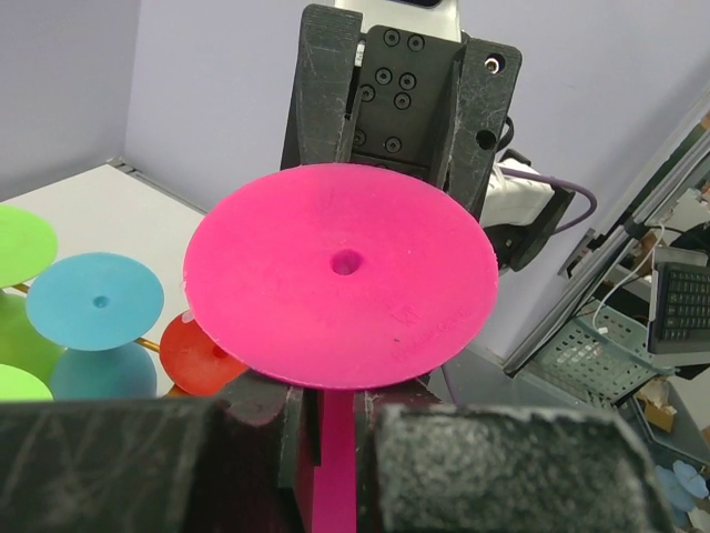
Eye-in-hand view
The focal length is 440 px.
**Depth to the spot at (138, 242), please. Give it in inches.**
I'd say 31.9 inches.

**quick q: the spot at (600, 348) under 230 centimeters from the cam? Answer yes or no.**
Yes.

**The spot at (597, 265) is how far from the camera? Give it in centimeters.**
80.7 centimeters, roughly.

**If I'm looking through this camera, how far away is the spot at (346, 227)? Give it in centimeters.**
Maybe 11.2 centimeters.

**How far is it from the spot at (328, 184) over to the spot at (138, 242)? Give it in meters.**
Best guess: 0.799 meters.

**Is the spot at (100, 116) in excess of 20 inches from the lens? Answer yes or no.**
Yes.

